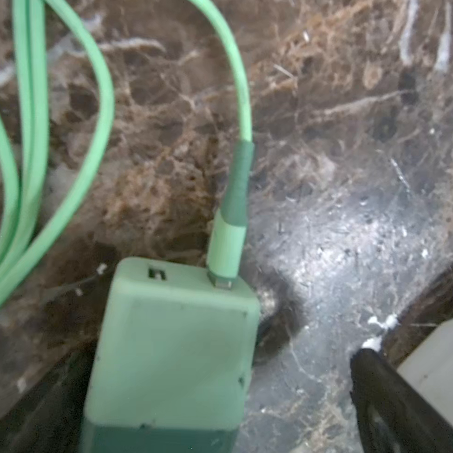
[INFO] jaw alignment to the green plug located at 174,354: Left 0.011 metres, up 0.019 metres
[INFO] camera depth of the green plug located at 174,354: 0.076 metres
